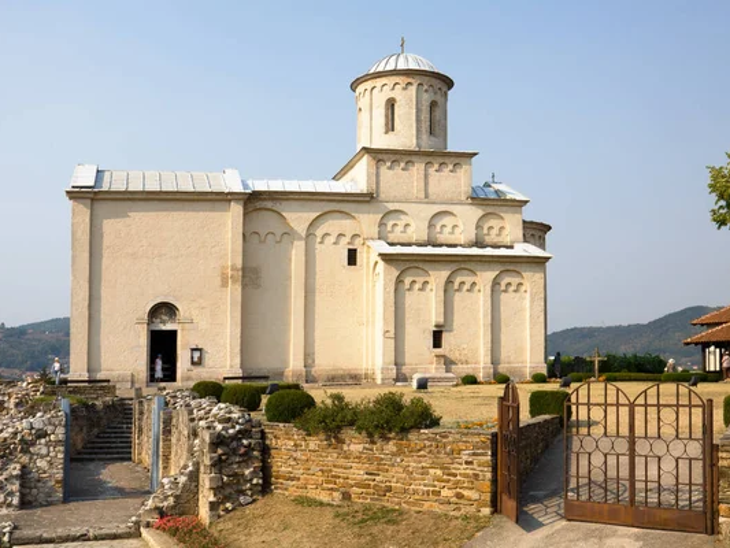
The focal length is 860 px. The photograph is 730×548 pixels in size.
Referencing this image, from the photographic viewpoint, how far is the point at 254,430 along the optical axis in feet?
45.6

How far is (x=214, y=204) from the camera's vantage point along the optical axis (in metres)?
32.5

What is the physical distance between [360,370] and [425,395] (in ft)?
29.6

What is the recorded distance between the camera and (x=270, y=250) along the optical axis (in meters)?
33.2

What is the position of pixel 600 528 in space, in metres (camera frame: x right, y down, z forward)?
(2.81, 3.03, 10.27)

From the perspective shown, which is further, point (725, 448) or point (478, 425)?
point (478, 425)

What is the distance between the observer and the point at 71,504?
56.3 ft

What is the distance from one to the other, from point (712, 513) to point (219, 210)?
2515 centimetres

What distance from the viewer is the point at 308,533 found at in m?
11.9

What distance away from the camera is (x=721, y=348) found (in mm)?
38810

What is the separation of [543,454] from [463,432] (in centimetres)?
277

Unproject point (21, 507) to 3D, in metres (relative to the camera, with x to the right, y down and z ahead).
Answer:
(-6.75, 4.58, 16.73)

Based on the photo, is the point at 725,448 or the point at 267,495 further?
the point at 267,495

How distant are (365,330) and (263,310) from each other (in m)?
4.02

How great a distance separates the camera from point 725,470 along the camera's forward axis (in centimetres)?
972

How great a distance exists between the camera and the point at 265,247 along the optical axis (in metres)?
33.1

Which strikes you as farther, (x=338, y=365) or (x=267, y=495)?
(x=338, y=365)

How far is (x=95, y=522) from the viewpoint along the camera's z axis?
15334 mm

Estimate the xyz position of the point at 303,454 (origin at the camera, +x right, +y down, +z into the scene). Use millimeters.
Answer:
(-960, 2805, 13346)

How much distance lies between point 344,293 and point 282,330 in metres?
2.83

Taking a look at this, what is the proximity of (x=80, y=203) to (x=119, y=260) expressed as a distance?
8.45ft

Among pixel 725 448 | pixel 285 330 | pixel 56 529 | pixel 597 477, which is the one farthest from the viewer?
pixel 285 330

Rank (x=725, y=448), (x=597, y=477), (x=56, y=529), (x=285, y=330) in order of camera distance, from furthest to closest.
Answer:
(x=285, y=330)
(x=56, y=529)
(x=597, y=477)
(x=725, y=448)
